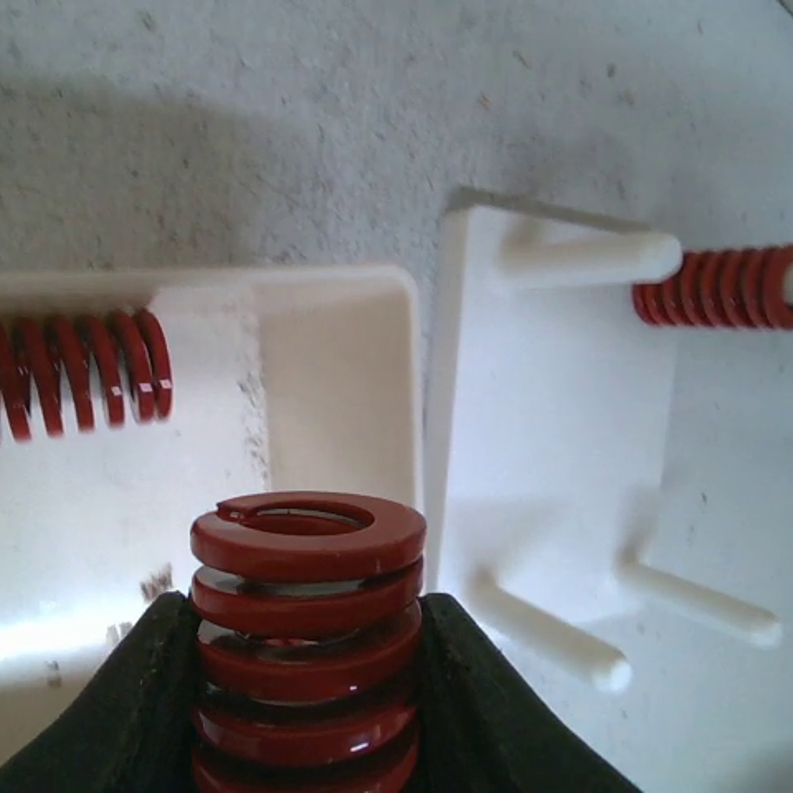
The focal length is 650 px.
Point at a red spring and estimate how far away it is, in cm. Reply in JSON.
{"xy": [27, 354], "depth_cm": 14.6}
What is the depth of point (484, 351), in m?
0.227
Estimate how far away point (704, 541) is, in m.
0.328
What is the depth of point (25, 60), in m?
0.165
